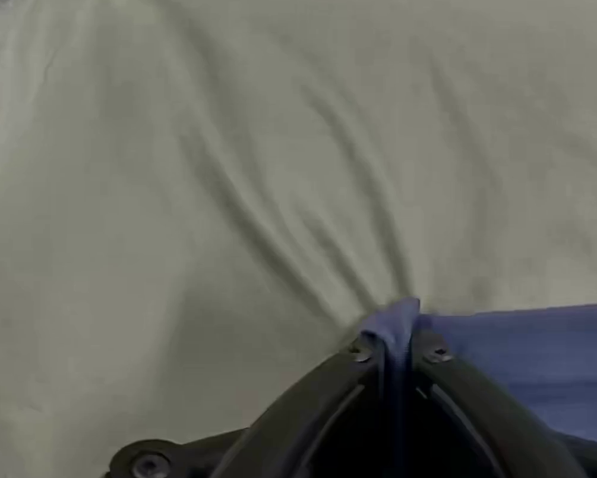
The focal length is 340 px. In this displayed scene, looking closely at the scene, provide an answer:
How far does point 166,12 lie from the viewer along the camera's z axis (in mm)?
188

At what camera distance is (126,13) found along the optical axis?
0.20m

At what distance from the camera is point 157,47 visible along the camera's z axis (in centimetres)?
17.1

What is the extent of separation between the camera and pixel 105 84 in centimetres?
16.6

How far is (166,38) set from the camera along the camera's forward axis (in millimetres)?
173

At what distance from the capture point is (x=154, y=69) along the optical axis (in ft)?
0.53

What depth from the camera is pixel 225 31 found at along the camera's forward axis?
0.542ft
